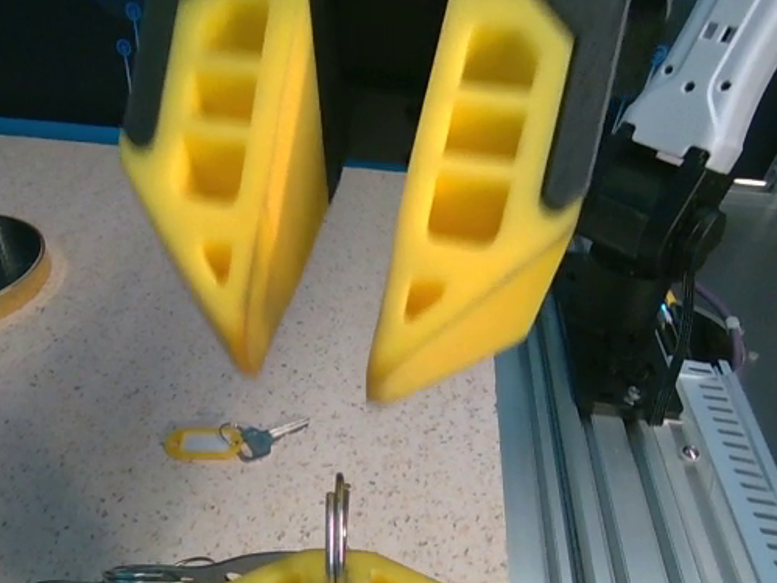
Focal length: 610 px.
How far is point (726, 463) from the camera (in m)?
0.383
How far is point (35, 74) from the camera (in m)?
0.753
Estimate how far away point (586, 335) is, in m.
0.454
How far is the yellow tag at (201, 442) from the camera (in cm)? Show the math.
Actual span ~ 4.8 cm
Opposite edges: (165, 444), (241, 441)
Apparent span = sqrt((241 - 165)**2 + (444 - 441)**2) = 76 px
Distance = focal length * actual span / apparent span = 610 * 4.8 / 76 = 38.5 cm
